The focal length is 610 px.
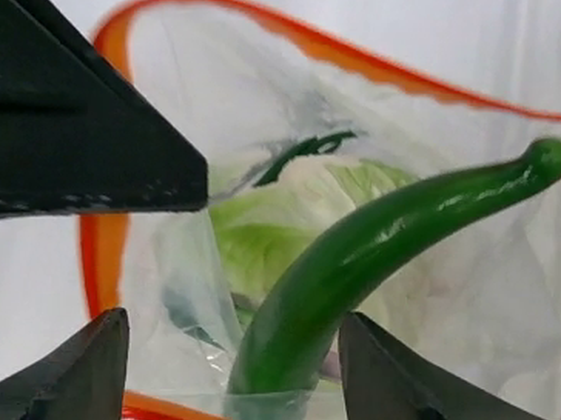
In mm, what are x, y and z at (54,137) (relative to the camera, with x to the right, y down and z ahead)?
(-46, -15, 122)

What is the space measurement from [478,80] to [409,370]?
0.34m

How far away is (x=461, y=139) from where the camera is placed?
15.47 inches

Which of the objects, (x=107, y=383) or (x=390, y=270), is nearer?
(x=107, y=383)

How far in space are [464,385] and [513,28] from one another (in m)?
0.37

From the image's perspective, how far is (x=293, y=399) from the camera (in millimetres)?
196

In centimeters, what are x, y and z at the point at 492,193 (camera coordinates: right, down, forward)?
(5.7, -0.4, 16.7)

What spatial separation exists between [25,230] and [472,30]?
37.0cm

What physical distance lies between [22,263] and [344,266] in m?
0.37

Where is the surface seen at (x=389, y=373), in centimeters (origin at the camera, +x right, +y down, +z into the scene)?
(1.8, 2.8, 10.2)

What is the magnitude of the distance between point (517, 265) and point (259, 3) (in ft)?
0.96

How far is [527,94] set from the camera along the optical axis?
39.1cm

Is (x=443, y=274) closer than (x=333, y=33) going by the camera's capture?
Yes

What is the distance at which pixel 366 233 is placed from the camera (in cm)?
17.3

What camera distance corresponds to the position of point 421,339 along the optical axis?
33.9 centimetres

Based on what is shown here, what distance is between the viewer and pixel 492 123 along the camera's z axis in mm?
390

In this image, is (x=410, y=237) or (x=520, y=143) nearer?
(x=410, y=237)

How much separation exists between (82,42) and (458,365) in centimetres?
27.6

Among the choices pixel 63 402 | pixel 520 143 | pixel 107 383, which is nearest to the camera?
pixel 63 402

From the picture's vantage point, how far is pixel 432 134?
40.1cm

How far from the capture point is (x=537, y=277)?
34.2 cm

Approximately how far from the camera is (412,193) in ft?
0.57

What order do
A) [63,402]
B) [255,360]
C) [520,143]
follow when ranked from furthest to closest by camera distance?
[520,143] → [255,360] → [63,402]
